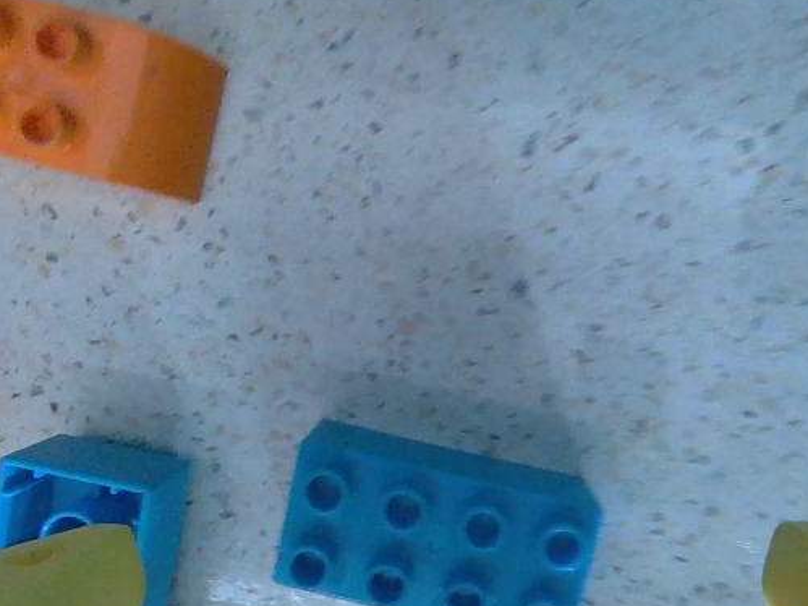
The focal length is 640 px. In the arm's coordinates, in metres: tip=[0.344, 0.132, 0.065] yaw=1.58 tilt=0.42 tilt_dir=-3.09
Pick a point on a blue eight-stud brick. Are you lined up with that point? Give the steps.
Blue eight-stud brick: pixel (436, 533)
Where the gripper would land: (452, 484)
Gap right in the image: about -0.004 m
Gap up in the image: about -0.011 m
Image right, in the arm's axes = (cos(yaw), sin(yaw)) = (cos(1.58), sin(1.58)) = (-0.009, 1.000)
Image up, in the arm's axes = (-sin(yaw), cos(yaw)) = (-1.000, -0.009)
Move = gap right * image right + gap up * image up = -0.004 * (-0.009, 1.000) + (-0.011) * (-1.000, -0.009) = (0.011, -0.004) m
Goal = tip + move = (0.344, 0.132) + (0.011, -0.004) = (0.355, 0.128) m
Length of the move = sqrt(0.011^2 + (-0.004)^2) = 0.012 m
Lined up (within 0.02 m)? 0.012 < 0.02, so yes
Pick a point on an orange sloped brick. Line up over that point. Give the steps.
Orange sloped brick: pixel (75, 88)
Where the gripper would land: (452, 484)
Gap right in the image: about -0.073 m
Gap up in the image: about 0.080 m
Image right, in the arm's axes = (cos(yaw), sin(yaw)) = (cos(1.58), sin(1.58)) = (-0.009, 1.000)
Image up, in the arm's axes = (-sin(yaw), cos(yaw)) = (-1.000, -0.009)
Move = gap right * image right + gap up * image up = -0.073 * (-0.009, 1.000) + 0.080 * (-1.000, -0.009) = (-0.079, -0.074) m
Goal = tip + move = (0.344, 0.132) + (-0.079, -0.074) = (0.265, 0.058) m
Length of the move = sqrt((-0.079)^2 + (-0.074)^2) = 0.108 m
Lined up before moving (within 0.02 m)? 0.108 >= 0.02, so no
